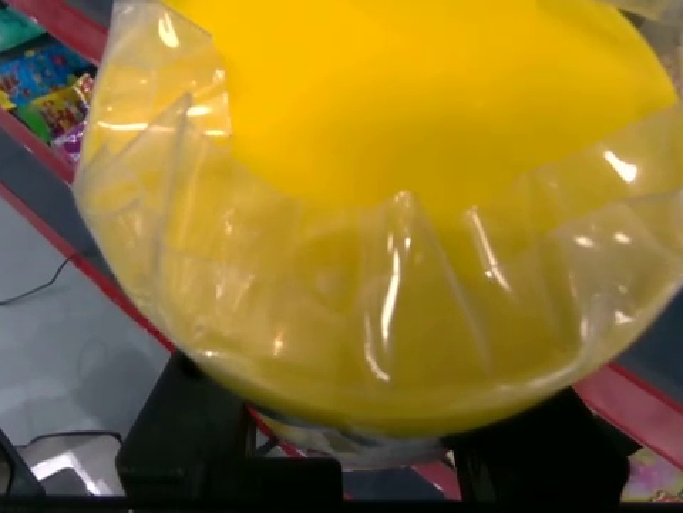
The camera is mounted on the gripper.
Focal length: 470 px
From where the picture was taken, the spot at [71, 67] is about 98.2 cm away.
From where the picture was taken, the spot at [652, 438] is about 34.3 cm away.
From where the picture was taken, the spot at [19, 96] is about 91.5 cm away.
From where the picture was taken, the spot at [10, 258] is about 126.0 cm away.
